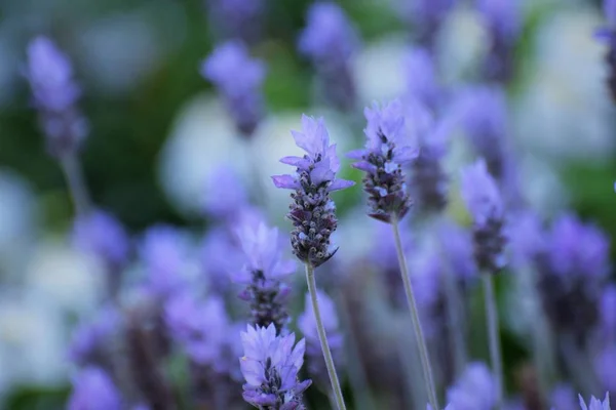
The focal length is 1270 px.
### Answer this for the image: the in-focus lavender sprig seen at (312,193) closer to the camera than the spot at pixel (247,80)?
Yes.

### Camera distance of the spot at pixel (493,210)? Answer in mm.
Approx. 376 mm.

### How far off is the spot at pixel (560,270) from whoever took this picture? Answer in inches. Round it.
Approx. 16 in.

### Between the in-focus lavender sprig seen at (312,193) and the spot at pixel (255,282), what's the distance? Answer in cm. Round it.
Approx. 4 cm.

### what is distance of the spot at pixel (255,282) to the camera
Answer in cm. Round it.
Approx. 35 cm.

